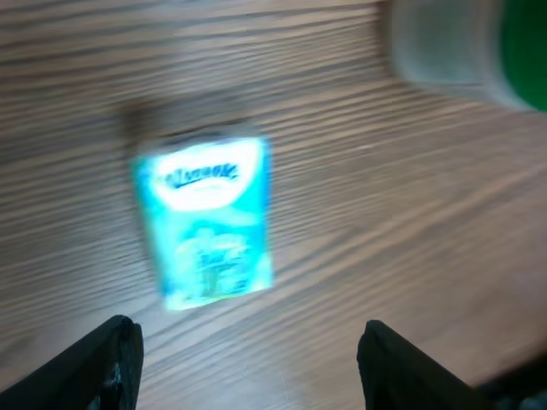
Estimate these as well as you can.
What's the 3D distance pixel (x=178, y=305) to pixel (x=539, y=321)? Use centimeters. approx. 32.3 centimeters
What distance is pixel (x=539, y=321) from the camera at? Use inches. approx. 13.0 inches
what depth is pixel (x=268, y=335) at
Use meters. approx. 0.224 meters
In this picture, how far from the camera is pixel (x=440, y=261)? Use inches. approx. 10.0 inches
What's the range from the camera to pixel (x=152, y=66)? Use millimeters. approx. 143 millimeters
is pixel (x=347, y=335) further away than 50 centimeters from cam no
